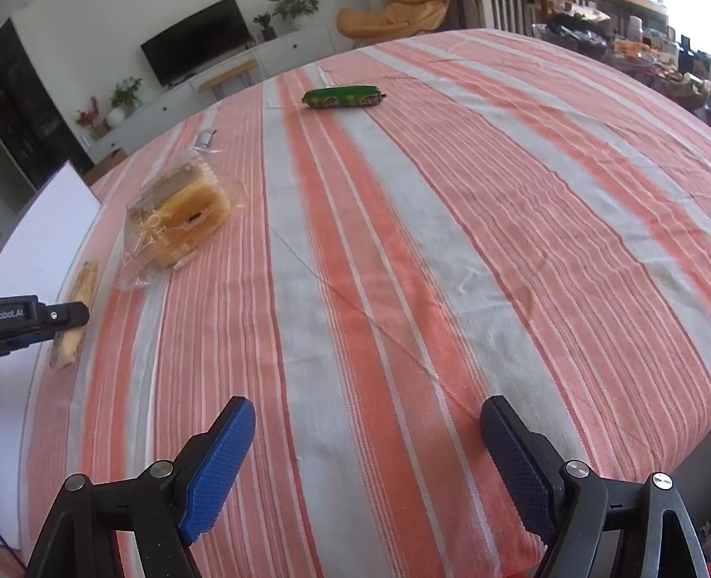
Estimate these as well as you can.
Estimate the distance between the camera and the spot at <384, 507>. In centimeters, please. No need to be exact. 10 cm
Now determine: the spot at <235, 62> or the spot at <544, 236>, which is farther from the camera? The spot at <235, 62>
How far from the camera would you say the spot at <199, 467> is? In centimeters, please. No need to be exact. 7 cm
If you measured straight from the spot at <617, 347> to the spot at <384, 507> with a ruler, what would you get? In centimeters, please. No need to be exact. 12 cm
